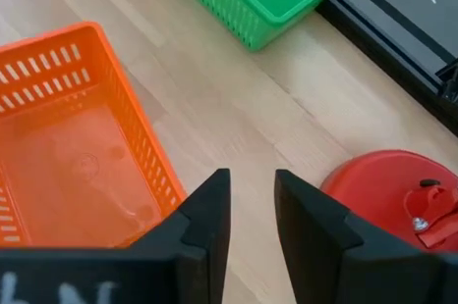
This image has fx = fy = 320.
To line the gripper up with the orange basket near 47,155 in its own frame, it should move 14.2 cm left and 4.1 cm down.
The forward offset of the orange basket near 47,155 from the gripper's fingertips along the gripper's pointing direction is 12.0 cm.
